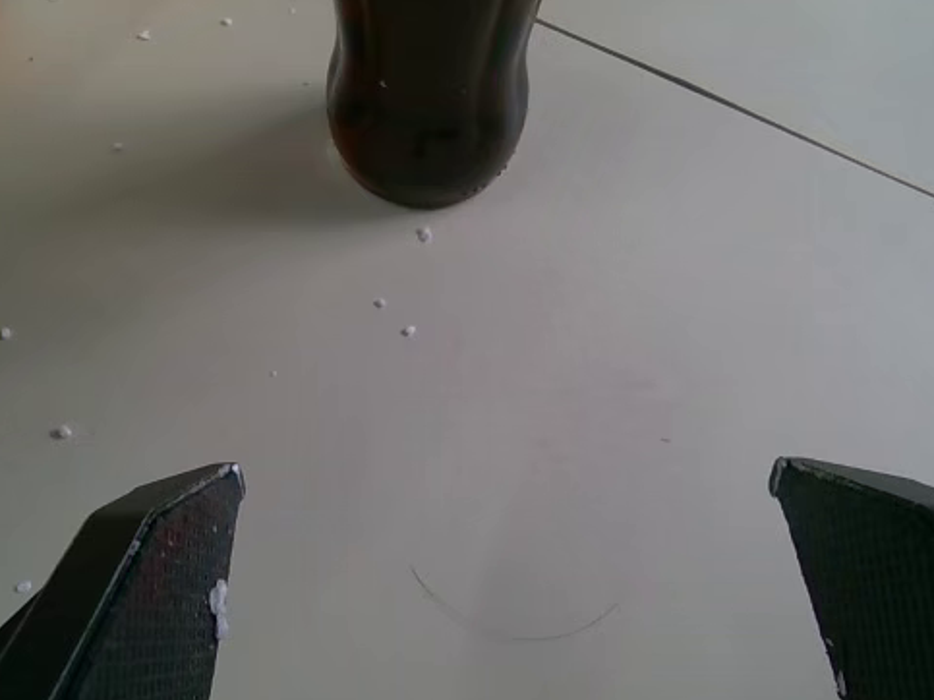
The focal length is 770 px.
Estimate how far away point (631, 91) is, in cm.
23.6
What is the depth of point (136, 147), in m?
0.216
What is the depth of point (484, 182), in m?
0.217
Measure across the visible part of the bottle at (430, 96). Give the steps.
Physical span ≈ 5.5 cm
Edge pixels: (327, 96), (526, 96)
Apparent span = 526 - 327 = 199 px
